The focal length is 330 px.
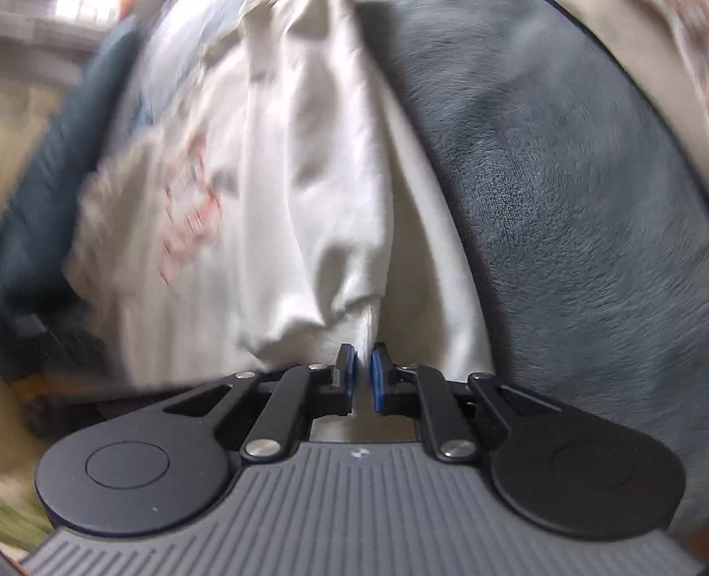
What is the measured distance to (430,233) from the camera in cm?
15.2

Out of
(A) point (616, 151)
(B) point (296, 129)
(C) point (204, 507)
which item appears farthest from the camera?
(B) point (296, 129)

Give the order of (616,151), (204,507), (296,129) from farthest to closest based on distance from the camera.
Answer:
(296,129) > (616,151) > (204,507)

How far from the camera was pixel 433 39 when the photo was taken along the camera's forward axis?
0.614 ft

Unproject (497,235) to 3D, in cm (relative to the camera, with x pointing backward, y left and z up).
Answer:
(-15.7, -6.9, 2.7)

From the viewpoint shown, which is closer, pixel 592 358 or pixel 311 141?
pixel 592 358

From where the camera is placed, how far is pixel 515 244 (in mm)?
151

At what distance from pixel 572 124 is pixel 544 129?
1.7 cm

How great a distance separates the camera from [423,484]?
0.168ft

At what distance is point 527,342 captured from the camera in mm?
143

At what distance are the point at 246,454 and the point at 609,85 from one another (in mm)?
229

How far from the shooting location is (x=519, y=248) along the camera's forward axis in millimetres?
150

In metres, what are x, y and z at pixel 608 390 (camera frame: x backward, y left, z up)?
(-0.116, -0.114, -0.047)

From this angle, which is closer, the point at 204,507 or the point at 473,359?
the point at 204,507

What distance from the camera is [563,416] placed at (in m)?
0.063

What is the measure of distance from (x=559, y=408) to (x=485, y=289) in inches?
3.47

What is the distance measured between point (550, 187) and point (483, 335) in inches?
3.23

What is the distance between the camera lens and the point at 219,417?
6.7 cm

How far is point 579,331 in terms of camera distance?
0.128 meters

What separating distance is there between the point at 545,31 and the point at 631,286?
16.9cm

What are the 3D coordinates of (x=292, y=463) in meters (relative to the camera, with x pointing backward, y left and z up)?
(-0.057, 0.013, -0.034)

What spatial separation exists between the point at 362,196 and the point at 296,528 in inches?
5.44

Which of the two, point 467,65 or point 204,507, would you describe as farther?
point 467,65
